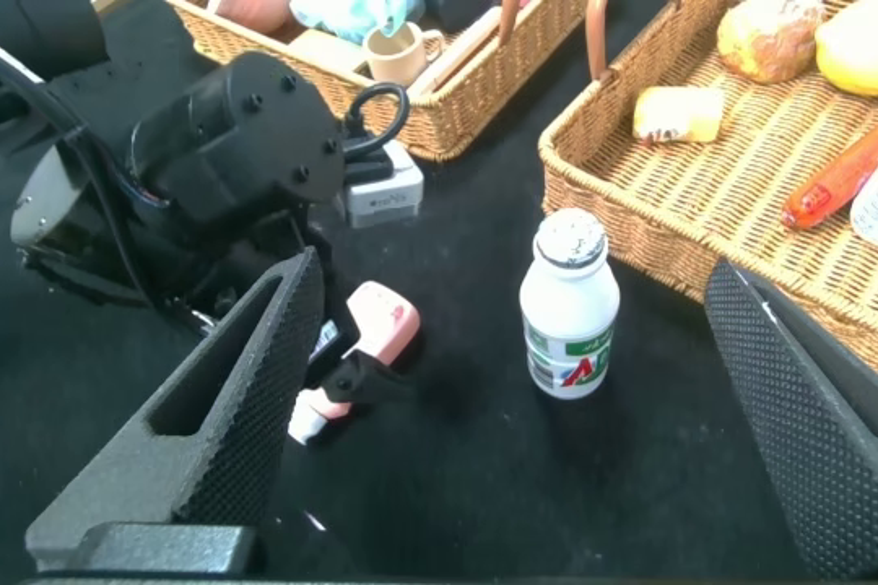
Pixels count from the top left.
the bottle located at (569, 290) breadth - 4.9 centimeters
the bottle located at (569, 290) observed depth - 24.7 centimeters
